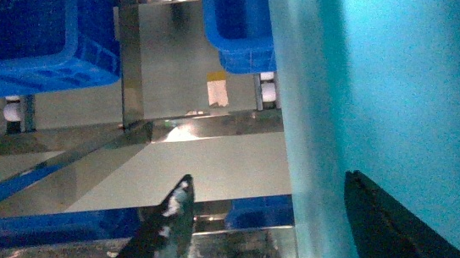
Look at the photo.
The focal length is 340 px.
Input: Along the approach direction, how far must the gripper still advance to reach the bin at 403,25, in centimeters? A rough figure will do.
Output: 8 cm
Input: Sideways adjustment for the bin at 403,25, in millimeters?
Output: right 68 mm
